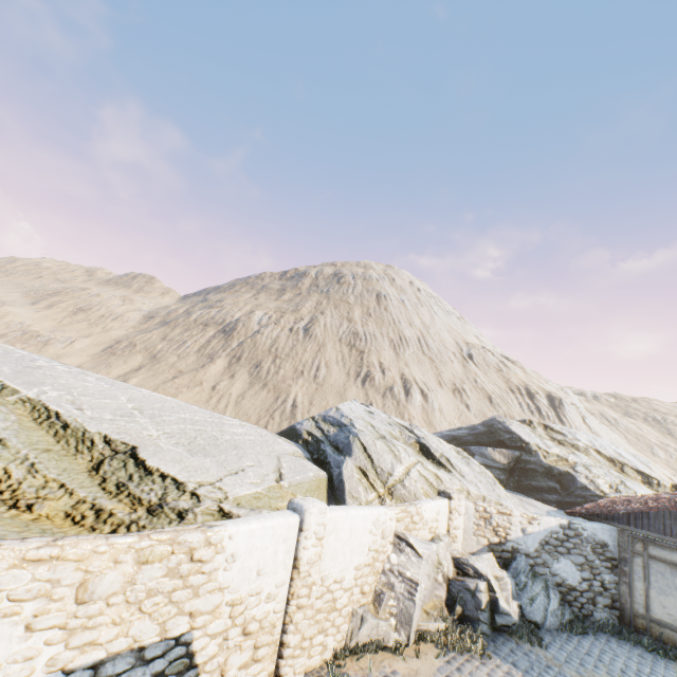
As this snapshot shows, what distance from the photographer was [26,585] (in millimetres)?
4133

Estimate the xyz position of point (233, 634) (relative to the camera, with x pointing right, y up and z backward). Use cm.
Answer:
(-184, -516, -591)

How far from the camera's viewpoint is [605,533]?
11336 mm

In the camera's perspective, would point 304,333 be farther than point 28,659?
Yes

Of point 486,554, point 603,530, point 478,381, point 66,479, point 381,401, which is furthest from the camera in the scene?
point 478,381

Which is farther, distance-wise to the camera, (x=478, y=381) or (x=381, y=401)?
(x=478, y=381)

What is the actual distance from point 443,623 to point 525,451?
18317 mm

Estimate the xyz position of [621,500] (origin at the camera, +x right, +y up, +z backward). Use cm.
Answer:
(1217, -699, -1456)

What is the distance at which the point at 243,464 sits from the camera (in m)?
10.3

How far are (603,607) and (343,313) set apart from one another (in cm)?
5622

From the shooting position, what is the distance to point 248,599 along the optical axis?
6129mm

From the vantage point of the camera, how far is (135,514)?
754 cm

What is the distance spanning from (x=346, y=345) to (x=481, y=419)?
2291 cm

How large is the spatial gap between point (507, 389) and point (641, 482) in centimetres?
3170

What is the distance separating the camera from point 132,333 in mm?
61656

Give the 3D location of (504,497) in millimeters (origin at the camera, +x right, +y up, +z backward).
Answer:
(7516, -7227, -15367)

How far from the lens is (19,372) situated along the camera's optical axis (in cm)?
927

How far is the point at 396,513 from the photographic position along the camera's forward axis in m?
9.30

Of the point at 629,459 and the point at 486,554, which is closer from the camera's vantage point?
the point at 486,554

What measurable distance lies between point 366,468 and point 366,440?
38.3 inches

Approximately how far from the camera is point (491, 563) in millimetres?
10570

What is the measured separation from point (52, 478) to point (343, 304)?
62.5m

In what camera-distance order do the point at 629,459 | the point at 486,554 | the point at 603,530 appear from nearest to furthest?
the point at 486,554 → the point at 603,530 → the point at 629,459
